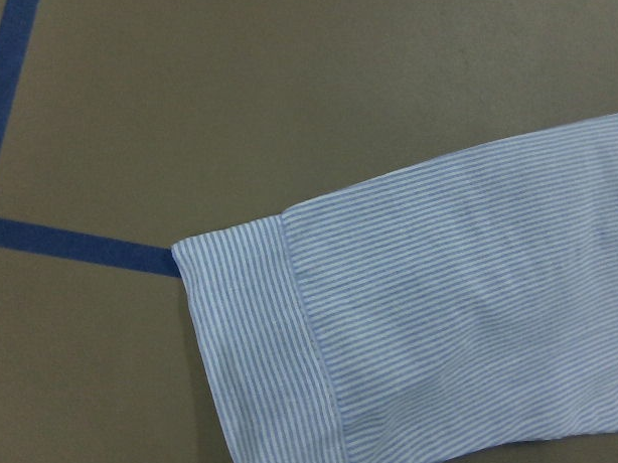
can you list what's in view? there's a striped piece of fabric with a stitched hem, some dark blue strips, and a brownish surface under them.
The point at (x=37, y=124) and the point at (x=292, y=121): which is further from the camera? point at (x=292, y=121)
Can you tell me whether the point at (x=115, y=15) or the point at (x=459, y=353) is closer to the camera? point at (x=115, y=15)
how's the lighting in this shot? it's fairly dim, with the background looking dull and dark.
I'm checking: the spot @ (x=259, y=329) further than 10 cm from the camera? Yes
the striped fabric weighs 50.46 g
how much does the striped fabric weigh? the striped fabric weighs 50.46 g.
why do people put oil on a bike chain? oil cuts down friction and helps keep the chain from wearing out or rusting.
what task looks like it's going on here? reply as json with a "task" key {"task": "probably handling or folding a piece of fabric"}
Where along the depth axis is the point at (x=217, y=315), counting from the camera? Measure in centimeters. 17.1
